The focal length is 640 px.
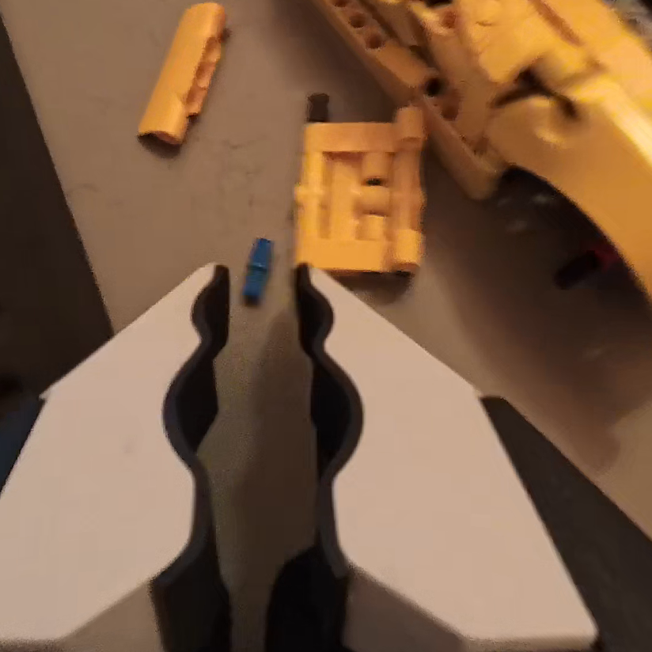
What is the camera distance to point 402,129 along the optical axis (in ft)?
0.526

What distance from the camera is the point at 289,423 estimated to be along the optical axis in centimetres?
16.1

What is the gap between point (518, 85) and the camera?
13.5 centimetres

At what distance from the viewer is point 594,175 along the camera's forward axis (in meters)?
0.126

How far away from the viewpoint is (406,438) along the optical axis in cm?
8.9

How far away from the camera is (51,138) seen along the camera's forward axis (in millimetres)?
181
